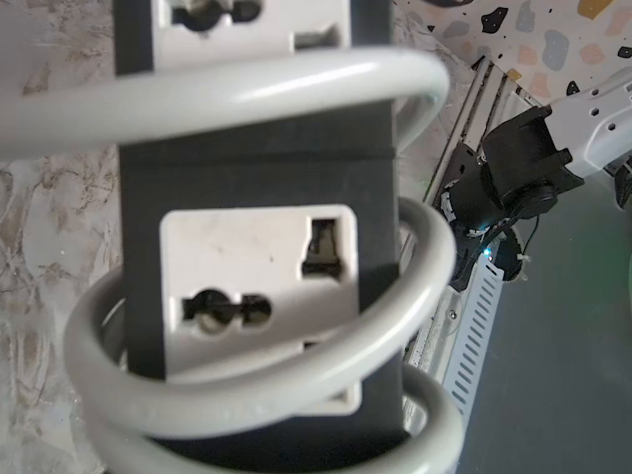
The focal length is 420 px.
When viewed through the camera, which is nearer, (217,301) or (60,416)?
(217,301)

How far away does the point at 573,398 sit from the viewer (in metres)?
0.527

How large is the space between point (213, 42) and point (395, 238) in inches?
1.65

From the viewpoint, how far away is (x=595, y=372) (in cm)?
56.1

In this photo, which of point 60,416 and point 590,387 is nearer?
point 60,416

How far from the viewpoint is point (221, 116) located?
60mm

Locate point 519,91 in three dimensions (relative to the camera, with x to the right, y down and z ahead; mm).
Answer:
(341, -232, 746)

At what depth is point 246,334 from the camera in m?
0.070

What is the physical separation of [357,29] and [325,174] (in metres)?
0.023

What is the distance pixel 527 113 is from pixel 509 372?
0.855ft

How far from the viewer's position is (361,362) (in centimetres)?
6.6

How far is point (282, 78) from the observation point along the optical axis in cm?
6.1

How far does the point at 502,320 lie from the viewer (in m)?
0.523

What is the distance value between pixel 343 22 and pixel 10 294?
33.9 cm

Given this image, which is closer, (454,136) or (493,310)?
(493,310)

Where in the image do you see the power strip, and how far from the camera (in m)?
[250, 177], 0.068 m

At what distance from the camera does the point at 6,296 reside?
299 millimetres

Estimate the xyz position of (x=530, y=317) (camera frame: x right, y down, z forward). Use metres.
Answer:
(0.255, 0.089, 0.546)
